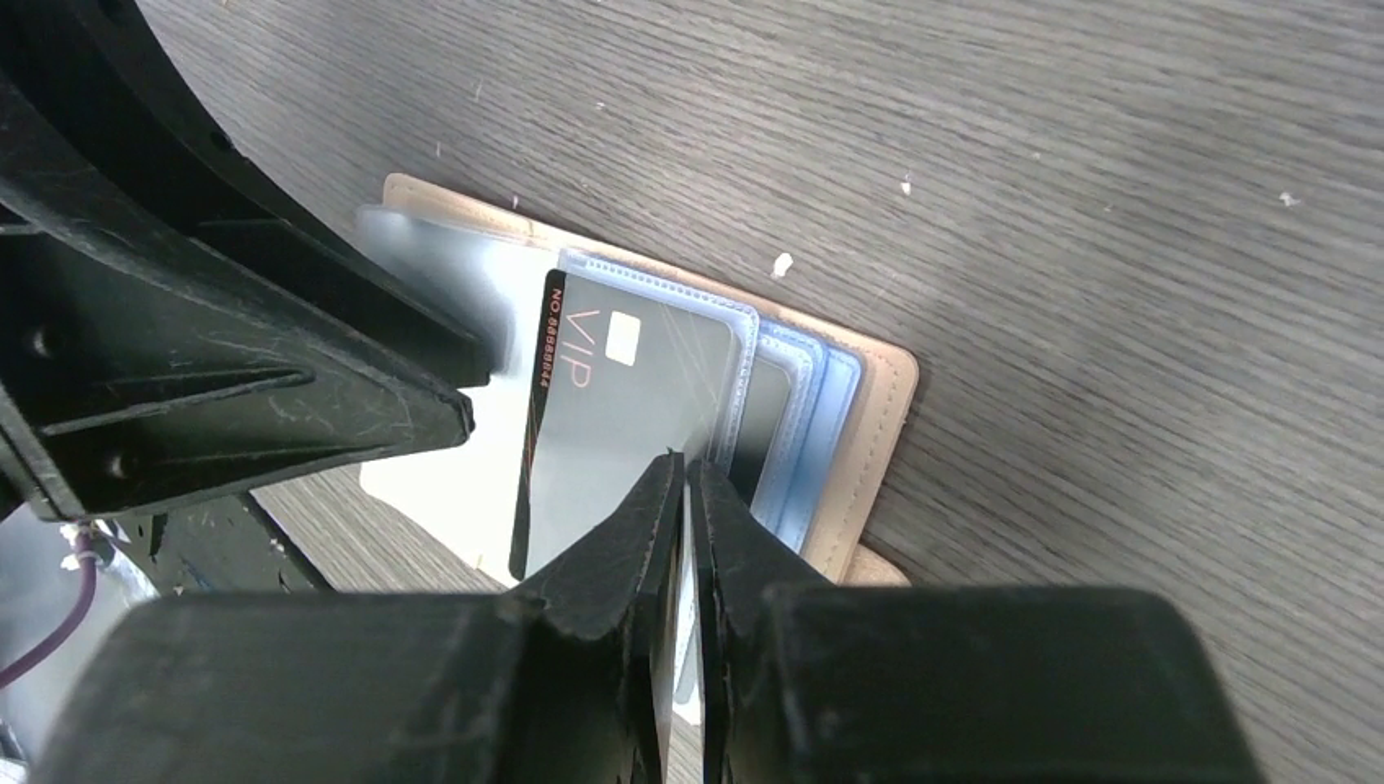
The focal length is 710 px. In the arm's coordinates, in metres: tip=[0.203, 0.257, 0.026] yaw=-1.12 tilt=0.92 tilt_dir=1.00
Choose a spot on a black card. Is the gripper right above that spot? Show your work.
Black card: pixel (637, 360)
Going straight down, the gripper lands at: (721, 460)
Offset right in the image: about -0.016 m
Offset up in the image: about 0.023 m
Image right, in the arm's axes = (cos(yaw), sin(yaw)) = (cos(-1.12), sin(-1.12)) = (0.436, -0.900)
Image up, in the arm's axes = (-sin(yaw), cos(yaw)) = (0.900, 0.436)
Move = offset right * image right + offset up * image up = -0.016 * (0.436, -0.900) + 0.023 * (0.900, 0.436) = (0.014, 0.024) m
New position = tip + move = (0.203, 0.257) + (0.014, 0.024) = (0.217, 0.281) m
Length of the move = sqrt(0.014^2 + 0.024^2) = 0.028 m
Lined up (within 0.02 m)? 0.028 >= 0.02, so no
